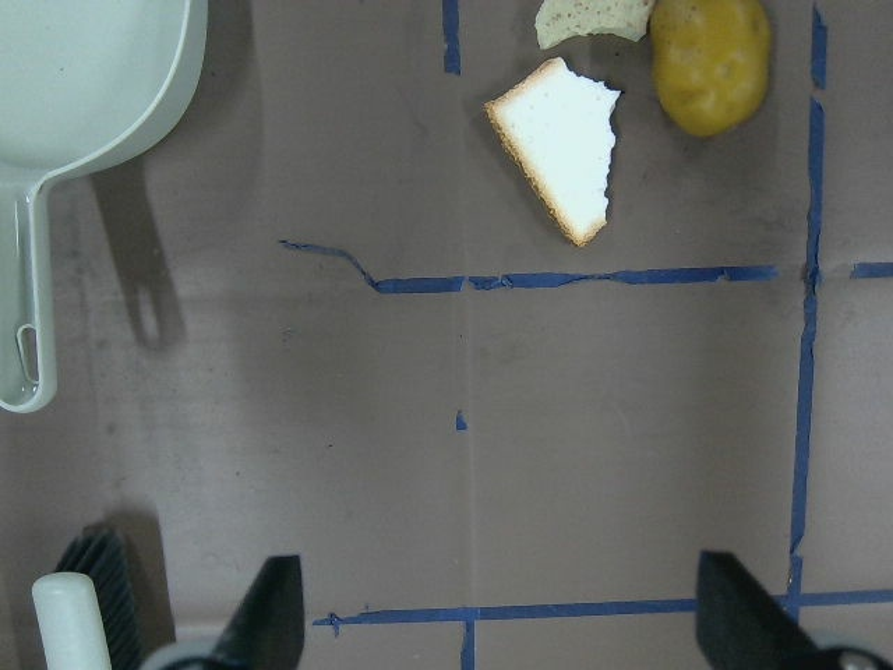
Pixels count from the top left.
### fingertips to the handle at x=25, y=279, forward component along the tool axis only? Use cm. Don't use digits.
twenty-one centimetres

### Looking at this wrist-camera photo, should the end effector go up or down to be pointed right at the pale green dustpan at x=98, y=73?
up

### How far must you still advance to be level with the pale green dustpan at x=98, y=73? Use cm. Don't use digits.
twenty-seven centimetres

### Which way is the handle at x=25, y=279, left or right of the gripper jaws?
left

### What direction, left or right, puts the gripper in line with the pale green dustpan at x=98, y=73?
left

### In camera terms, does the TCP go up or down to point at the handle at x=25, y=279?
up

